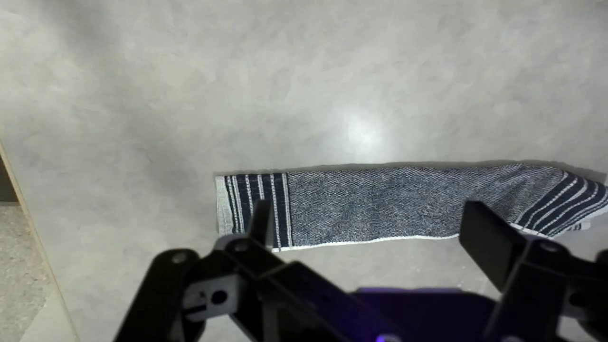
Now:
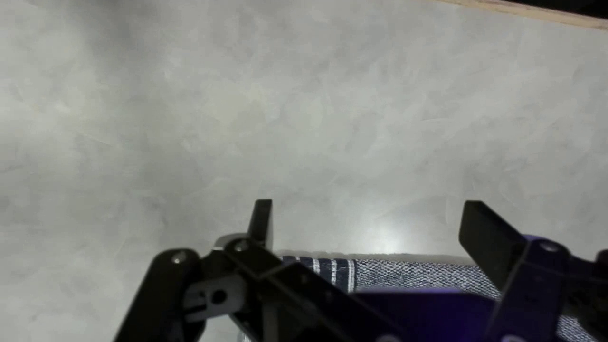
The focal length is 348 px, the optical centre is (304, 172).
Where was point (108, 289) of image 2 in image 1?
[122, 206]
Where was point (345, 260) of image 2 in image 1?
[280, 173]
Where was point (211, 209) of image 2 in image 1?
[181, 148]
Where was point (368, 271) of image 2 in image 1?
[296, 180]
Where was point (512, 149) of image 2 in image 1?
[394, 86]
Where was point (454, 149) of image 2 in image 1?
[350, 90]
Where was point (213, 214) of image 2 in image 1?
[183, 151]
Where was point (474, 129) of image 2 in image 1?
[363, 74]
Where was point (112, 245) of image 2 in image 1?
[117, 178]
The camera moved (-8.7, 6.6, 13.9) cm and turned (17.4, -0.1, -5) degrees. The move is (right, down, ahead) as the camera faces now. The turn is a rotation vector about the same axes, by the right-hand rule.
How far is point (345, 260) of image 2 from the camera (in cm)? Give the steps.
Same point in image 1: (280, 173)
Lens distortion: small
With the camera's turn undone = (280, 173) rotated by (-17.4, 0.1, 5) degrees = (275, 280)
Parallax in x = 275 - 345 = -70 px
Pixels from centre = 275 - 304 = -29 px
Depth = (focal length * move right - pixels from centre * move ahead) / parallax = (348 * (-8.7) - (-29) * 13.9) / (-70) = (-3027.6 - (-403.1)) / (-70) = -2624.5 / (-70) = 37.5 cm
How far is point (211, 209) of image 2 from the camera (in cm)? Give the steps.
Same point in image 1: (181, 148)
Lens distortion: small
With the camera's turn undone = (181, 148) rotated by (-17.4, 0.1, 5) degrees = (177, 244)
Parallax in y = 244 - 209 = 35 px
Pixels from centre = 244 - 172 = 72 px
Depth = (focal length * move down - pixels from centre * move ahead) / parallax = (348 * 6.6 - 72 * 13.9) / 35 = (2296.8 - 1000.8) / 35 = 1296 / 35 = 37.0 cm
